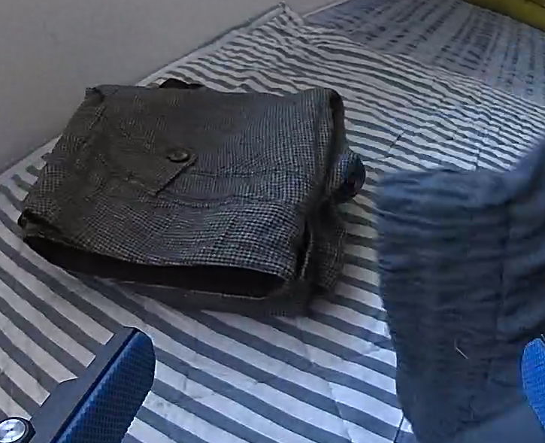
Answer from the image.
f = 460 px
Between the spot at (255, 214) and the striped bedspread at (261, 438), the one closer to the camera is the striped bedspread at (261, 438).
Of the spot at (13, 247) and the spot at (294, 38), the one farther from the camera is the spot at (294, 38).
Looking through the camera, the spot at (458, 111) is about 65 cm away.
